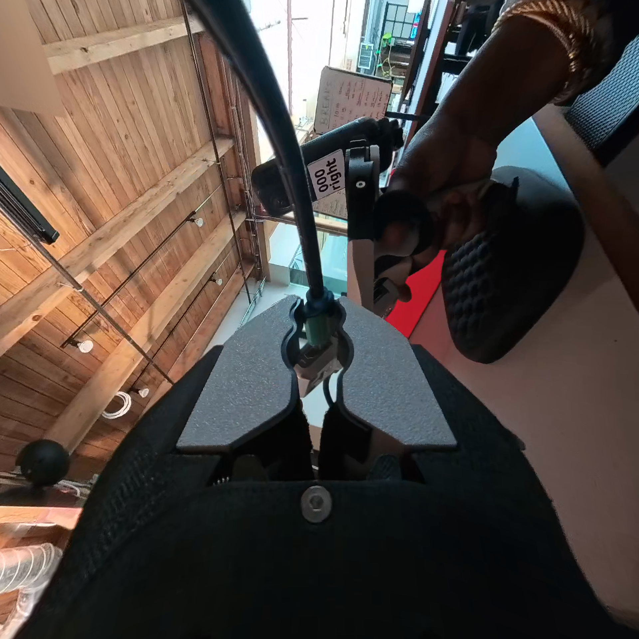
What is the distance between the camera and the spot at (x=534, y=211)?
=> Roughly 0.175 m.
How far does the spot at (x=425, y=22) sit from the spot at (x=534, y=211)?
=> Close to 2.768 m.
Looking at this photo, is the spot at (x=2, y=606) farther from the camera than the spot at (x=230, y=447)?
=> yes
